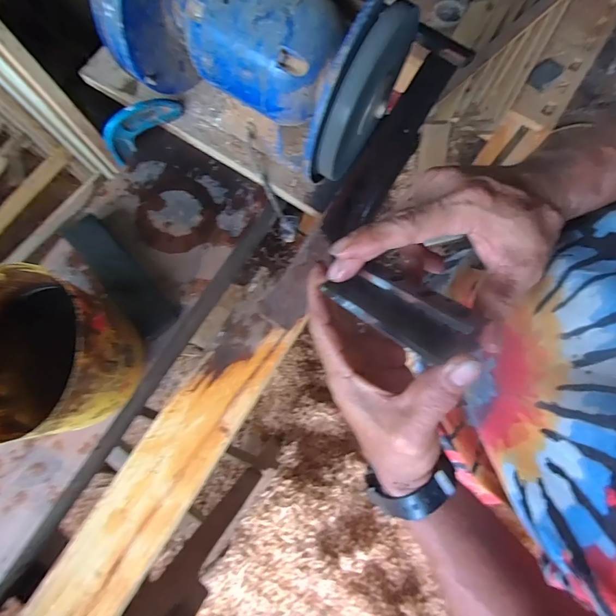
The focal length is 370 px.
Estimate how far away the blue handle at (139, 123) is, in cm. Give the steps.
Edge pixels: (113, 157), (179, 100)
Physical size ≈ 13.0 cm
Size in pixels = √((179 − 113)² + (157 − 100)²) = 87 px
Distance from the camera = focal length × physical size ÷ size in pixels = 370 × 13.0 ÷ 87 = 55.3 cm
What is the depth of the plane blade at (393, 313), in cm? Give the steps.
Edge pixels: (328, 281), (468, 353)
Physical size ≈ 10.4 cm
Size in pixels = √((468 − 328)² + (353 − 281)²) = 157 px
Distance from the camera = focal length × physical size ÷ size in pixels = 370 × 10.4 ÷ 157 = 24.5 cm
